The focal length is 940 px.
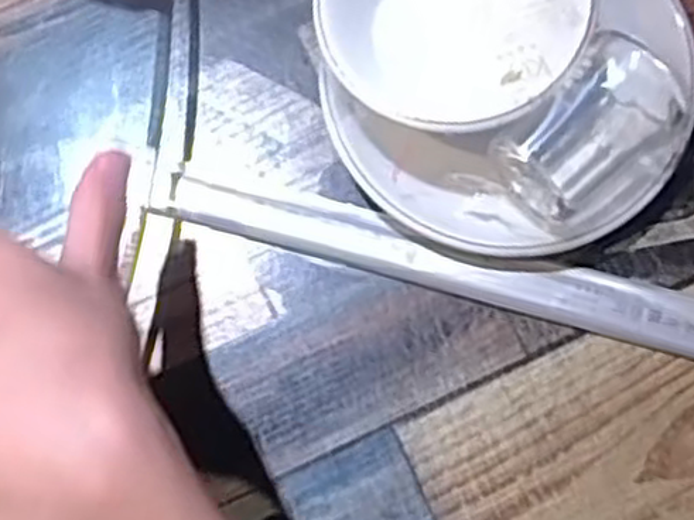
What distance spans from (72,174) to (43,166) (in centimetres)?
1.4

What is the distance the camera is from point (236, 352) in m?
0.41

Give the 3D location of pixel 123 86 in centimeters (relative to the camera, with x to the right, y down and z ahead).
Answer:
(-10.0, -7.8, 42.9)

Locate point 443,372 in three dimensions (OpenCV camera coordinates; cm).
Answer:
(4.1, 4.8, 40.0)

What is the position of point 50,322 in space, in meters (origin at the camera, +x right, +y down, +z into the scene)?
(-0.084, 0.018, 0.272)

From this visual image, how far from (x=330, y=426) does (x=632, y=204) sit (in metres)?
0.16

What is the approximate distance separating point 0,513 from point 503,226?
0.747ft

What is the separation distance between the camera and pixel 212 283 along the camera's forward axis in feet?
1.36

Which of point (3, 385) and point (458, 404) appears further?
point (458, 404)

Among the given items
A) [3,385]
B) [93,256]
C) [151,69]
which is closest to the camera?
[3,385]

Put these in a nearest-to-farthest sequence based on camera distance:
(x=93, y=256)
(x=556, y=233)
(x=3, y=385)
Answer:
(x=3, y=385)
(x=93, y=256)
(x=556, y=233)

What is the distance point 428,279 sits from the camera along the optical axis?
0.41m

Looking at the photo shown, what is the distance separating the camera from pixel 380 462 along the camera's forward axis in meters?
0.39

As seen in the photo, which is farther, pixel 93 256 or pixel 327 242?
pixel 327 242

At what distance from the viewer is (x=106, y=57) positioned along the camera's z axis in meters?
0.43

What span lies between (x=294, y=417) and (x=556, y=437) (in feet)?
0.36

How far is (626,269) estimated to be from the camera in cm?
40.7

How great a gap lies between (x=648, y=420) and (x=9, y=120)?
310 millimetres

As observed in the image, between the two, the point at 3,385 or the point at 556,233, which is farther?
the point at 556,233

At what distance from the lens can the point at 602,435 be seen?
39.3 centimetres

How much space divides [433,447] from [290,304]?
86mm

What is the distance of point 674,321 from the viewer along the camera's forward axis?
395 mm

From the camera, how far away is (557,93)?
1.197 ft
